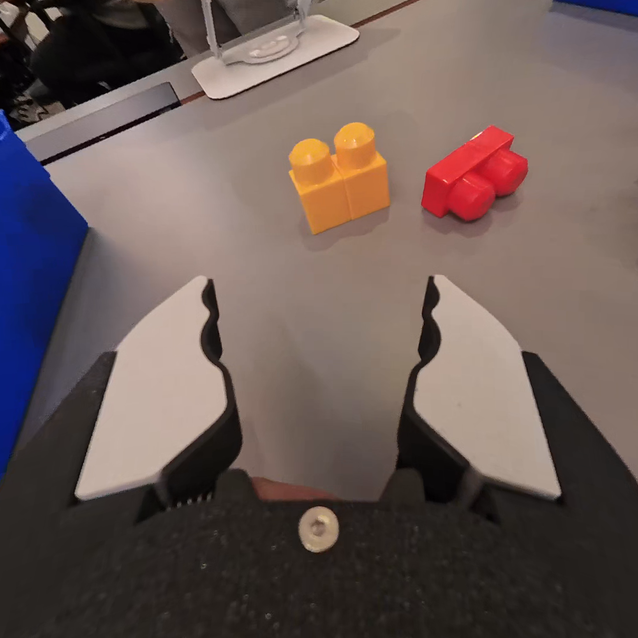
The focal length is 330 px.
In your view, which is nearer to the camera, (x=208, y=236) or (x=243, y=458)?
(x=243, y=458)

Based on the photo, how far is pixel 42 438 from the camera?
0.225 feet

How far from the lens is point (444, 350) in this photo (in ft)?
0.29

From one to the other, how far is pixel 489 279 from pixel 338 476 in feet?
0.46

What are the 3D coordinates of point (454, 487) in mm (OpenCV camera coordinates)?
(27, 33, 67)

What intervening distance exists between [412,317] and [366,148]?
0.366ft

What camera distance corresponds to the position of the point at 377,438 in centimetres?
16.4

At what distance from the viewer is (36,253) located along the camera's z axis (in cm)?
24.9

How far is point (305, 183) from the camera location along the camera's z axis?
0.707 feet

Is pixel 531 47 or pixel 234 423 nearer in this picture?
pixel 234 423

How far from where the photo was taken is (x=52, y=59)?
1.25m

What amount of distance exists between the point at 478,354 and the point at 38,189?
1.114 feet

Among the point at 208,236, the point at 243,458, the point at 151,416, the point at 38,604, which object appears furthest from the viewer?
the point at 208,236

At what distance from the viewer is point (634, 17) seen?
307 mm

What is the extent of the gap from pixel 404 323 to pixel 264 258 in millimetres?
115

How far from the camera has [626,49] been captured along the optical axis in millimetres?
282

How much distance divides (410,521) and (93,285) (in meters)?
0.30

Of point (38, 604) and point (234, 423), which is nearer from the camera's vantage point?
point (38, 604)

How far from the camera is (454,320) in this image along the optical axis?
0.318 ft

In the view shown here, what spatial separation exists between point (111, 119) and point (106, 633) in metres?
0.59

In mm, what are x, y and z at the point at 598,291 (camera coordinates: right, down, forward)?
(152, -15, 176)

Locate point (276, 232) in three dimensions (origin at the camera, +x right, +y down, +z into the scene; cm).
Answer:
(-3.3, -6.9, 25.8)

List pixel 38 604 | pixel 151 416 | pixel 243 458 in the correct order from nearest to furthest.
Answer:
pixel 38 604 < pixel 151 416 < pixel 243 458
